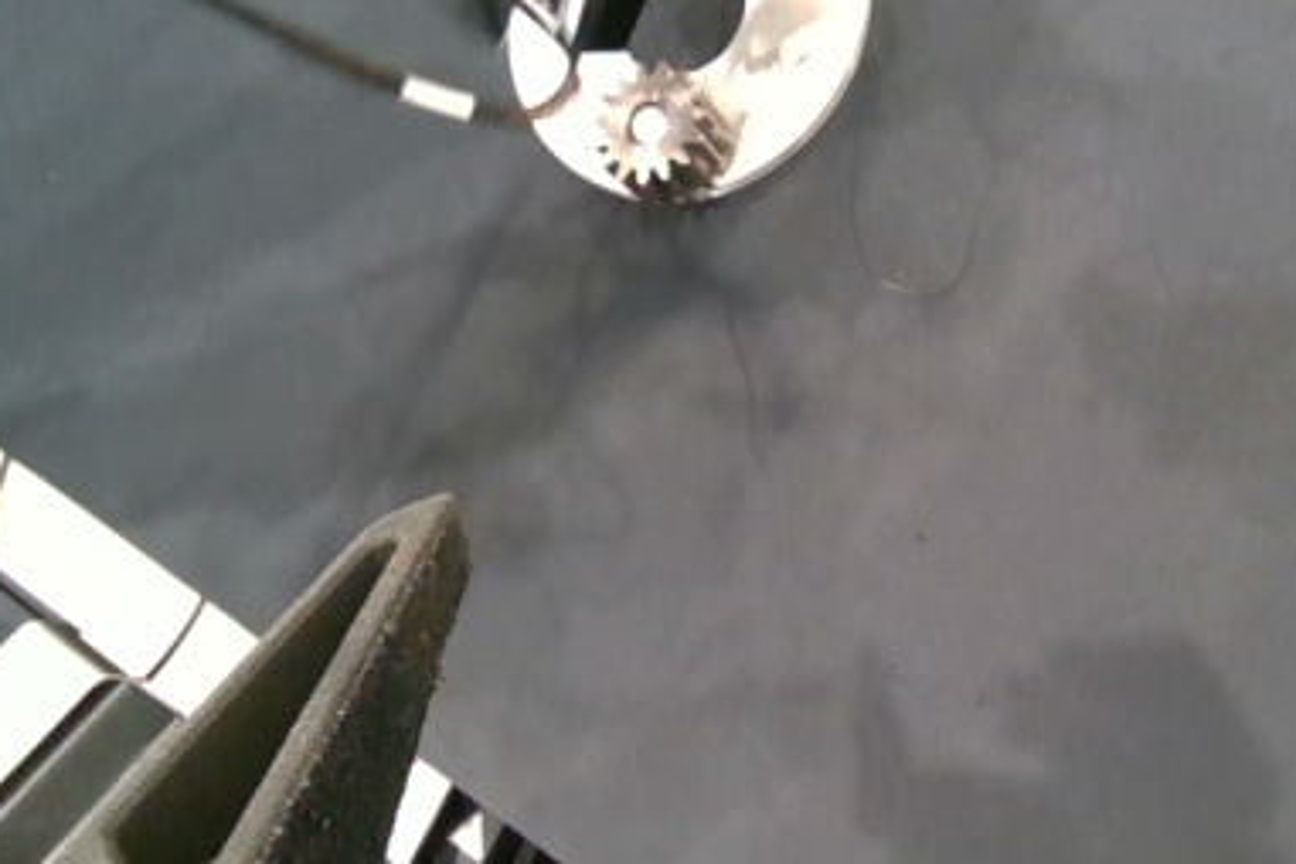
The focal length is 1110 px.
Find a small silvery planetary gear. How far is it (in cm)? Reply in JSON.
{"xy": [661, 124], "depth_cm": 38.4}
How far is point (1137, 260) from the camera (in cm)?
35.6
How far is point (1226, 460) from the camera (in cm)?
34.6
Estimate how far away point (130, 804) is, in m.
0.082
